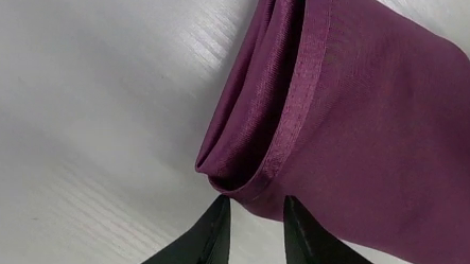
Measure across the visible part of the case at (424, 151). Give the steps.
Real size ≈ 8.9 cm
Endpoints: (386, 252), (462, 53)
Size in pixels = sqrt((462 - 386)^2 + (252 - 53)^2) = 213 px
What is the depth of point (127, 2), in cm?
14.6
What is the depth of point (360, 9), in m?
0.14
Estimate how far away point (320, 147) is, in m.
0.15
